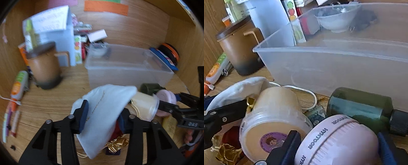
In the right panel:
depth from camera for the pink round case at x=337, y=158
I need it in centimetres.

about 7.8 cm

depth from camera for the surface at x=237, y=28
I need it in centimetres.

about 27.9 cm

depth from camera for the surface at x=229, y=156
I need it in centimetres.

about 15.4 cm

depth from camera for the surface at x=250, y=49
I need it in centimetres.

about 31.4 cm

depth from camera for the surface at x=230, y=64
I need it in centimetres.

about 41.5 cm

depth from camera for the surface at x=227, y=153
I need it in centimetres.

about 15.5 cm

